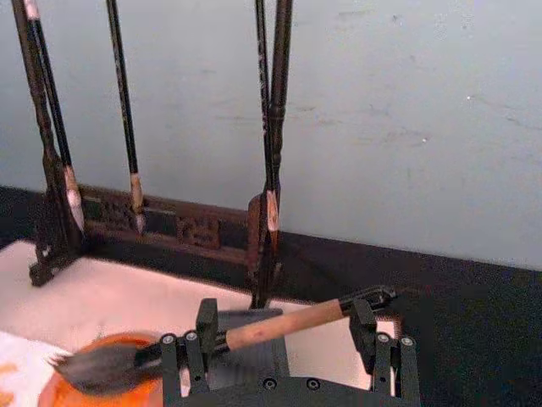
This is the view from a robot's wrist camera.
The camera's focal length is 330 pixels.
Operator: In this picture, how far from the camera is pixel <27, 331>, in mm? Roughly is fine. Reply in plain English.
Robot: The camera is 327 mm from pixel <27, 331>.
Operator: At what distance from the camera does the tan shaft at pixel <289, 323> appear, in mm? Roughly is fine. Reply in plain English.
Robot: 223 mm or so.
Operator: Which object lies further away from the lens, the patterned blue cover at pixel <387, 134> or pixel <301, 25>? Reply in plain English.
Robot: I can't answer that: there isn't a patterned blue cover in the photo.
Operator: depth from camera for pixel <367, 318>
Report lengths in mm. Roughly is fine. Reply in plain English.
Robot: About 149 mm.
